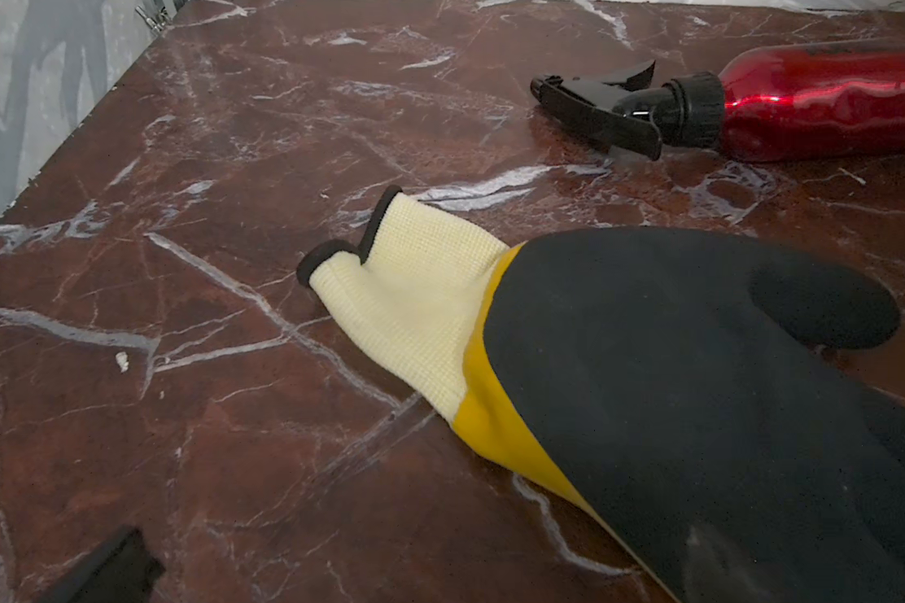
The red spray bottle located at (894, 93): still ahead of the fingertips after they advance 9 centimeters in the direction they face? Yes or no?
yes

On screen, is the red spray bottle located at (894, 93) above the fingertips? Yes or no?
Yes.

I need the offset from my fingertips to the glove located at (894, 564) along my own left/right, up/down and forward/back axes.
The fingertips need to go 11.4 centimeters right, 3.4 centimeters down and 2.1 centimeters forward.

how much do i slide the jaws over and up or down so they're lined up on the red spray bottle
Slide 20.4 centimeters right and 3.6 centimeters up.

